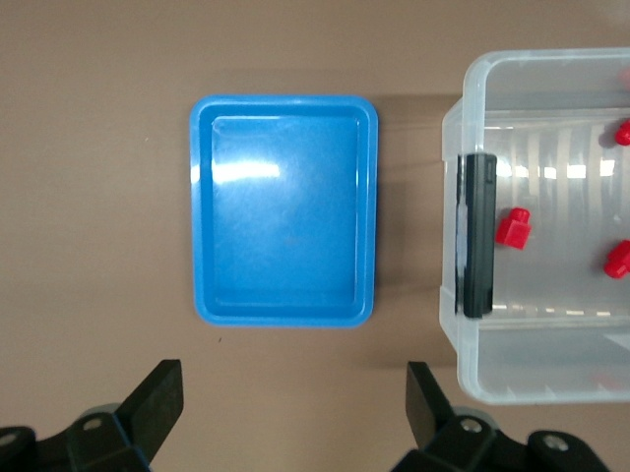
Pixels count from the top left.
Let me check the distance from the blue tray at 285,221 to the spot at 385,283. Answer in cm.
17.9 cm
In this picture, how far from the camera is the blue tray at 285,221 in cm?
57.5 cm
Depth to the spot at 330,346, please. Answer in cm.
60.0 cm
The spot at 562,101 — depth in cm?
50.4 cm
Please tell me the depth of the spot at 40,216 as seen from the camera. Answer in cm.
57.5 cm
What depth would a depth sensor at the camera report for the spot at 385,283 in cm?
58.7 cm
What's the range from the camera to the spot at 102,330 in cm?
59.7 cm
